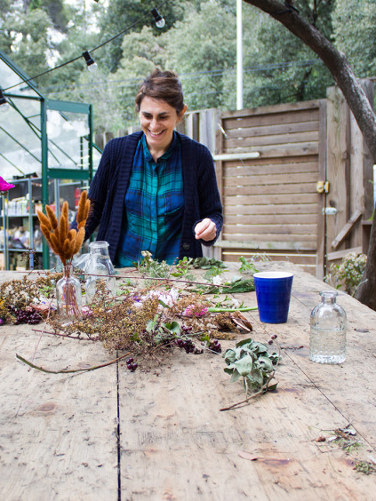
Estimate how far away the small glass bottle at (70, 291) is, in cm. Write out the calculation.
Edge pixels: (67, 260), (71, 322)
True span: about 16.6 cm
Span in pixels = sqrt((71 - 67)^2 + (322 - 260)^2) = 62 px
Focal length: about 520 px
Depth = focal length * true span / span in pixels = 520 * 16.6 / 62 = 139.2 cm
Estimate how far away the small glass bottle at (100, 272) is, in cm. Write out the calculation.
Edge pixels: (91, 242), (91, 302)
True span: about 18.7 cm
Span in pixels = 302 - 242 = 60 px
Depth = focal length * true span / span in pixels = 520 * 18.7 / 60 = 162.1 cm
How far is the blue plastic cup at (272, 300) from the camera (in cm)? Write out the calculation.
Edge pixels: (272, 271), (272, 323)
True span: about 14.3 cm
Span in pixels = 323 - 271 = 52 px
Depth = focal length * true span / span in pixels = 520 * 14.3 / 52 = 143.0 cm
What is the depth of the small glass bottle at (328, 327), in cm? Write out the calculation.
Edge pixels: (329, 290), (328, 364)
True span: about 15.7 cm
Span in pixels = sqrt((329 - 328)^2 + (364 - 290)^2) = 74 px
Depth = focal length * true span / span in pixels = 520 * 15.7 / 74 = 110.3 cm
